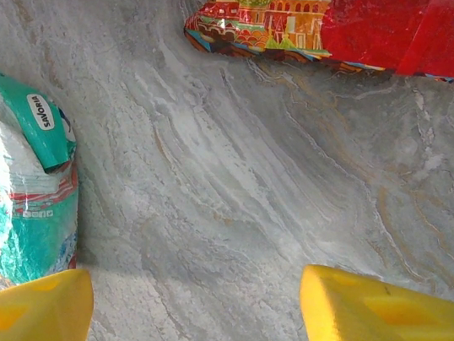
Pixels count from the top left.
Q: From the camera's view, to catch the large red packet at (280, 10) before it topples sideways into the teal packet at (14, 140), put the support on its left or right side?
A: right
B: left
A: B
Q: If the items were numbered upward starting from the bottom of the picture, which of the large red packet at (280, 10) or the teal packet at (14, 140) gets the larger number?
A: the large red packet
B: the teal packet
A: A
Q: If a waterline drawn on the image rose steadily from its bottom edge, which of the large red packet at (280, 10) or the teal packet at (14, 140) would it reach last?
A: the teal packet
B: the large red packet
A: B
Q: If the image is turned a quarter turn counterclockwise, does the teal packet at (14, 140) end up lower or higher than the large red packet at (280, 10)?
A: higher
B: lower
A: B
